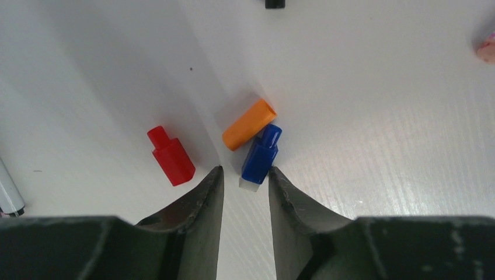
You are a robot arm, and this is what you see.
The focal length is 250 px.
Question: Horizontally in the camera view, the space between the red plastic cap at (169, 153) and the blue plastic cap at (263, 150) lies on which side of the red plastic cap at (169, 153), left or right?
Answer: right

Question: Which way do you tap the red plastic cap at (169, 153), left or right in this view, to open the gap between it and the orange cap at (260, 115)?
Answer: left

